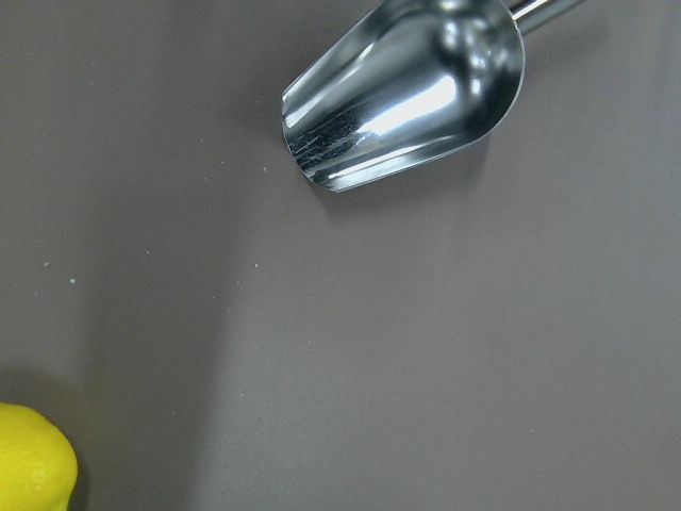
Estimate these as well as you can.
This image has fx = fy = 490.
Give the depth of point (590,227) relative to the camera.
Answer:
About 33 centimetres.
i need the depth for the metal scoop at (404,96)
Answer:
Roughly 30 centimetres.
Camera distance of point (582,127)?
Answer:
I'd estimate 33 centimetres.
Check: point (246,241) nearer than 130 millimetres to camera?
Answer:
nope
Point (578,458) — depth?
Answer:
34 centimetres.
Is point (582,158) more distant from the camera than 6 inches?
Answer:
yep
